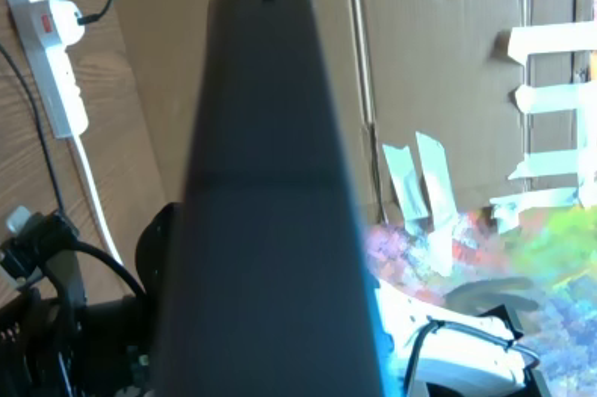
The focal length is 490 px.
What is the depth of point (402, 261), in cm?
110.5
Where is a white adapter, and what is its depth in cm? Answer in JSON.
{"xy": [44, 15], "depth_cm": 51.6}
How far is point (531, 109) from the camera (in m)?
0.98
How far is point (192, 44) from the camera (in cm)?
94.0
